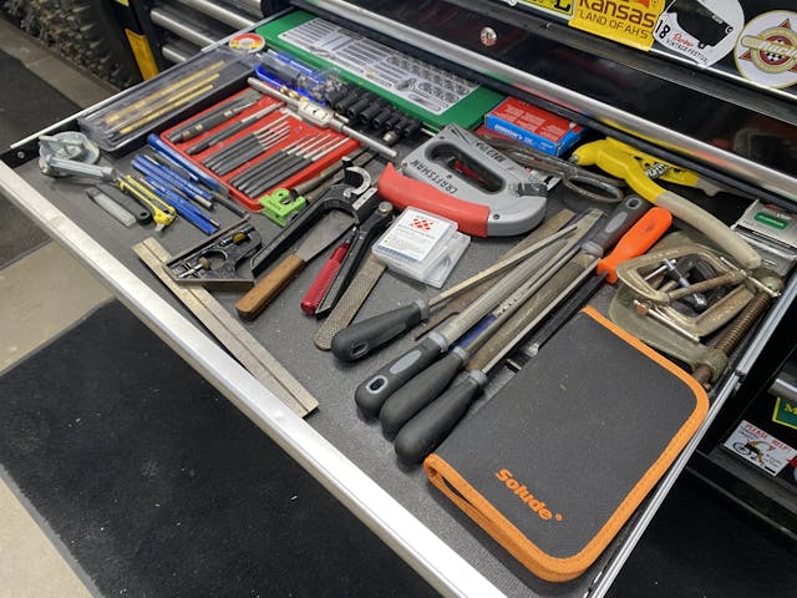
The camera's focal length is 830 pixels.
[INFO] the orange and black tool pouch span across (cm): 15.8
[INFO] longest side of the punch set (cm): 24.3
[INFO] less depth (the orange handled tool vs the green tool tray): orange handled tool
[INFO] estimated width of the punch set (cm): 14.4
